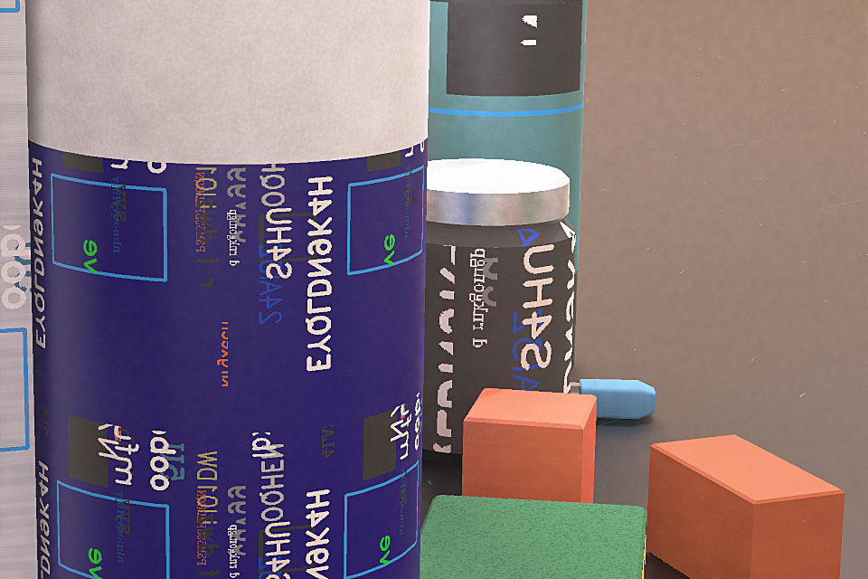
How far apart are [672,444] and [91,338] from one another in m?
0.264

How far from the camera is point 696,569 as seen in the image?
652mm

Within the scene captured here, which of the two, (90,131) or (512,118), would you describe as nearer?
(90,131)

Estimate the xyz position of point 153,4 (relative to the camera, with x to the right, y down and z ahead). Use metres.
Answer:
(-0.055, -0.056, 0.432)

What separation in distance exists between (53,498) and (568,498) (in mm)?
248

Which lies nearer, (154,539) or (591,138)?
(154,539)

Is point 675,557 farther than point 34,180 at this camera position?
Yes

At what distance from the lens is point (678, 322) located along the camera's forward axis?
3.208ft

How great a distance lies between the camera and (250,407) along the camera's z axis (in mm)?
450

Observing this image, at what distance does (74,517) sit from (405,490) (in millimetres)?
72

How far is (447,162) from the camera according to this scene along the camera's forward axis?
0.787 meters

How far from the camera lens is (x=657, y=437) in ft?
2.632

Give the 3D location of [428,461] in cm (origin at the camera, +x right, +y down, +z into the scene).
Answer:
(-0.2, 6.0, 76.7)

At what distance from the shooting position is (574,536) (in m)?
0.600

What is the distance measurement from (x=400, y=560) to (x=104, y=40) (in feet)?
0.431

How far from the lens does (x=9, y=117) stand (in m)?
0.454

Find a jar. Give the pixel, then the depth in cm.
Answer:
[493, 289], 74.4 cm

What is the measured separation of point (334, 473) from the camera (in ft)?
1.512
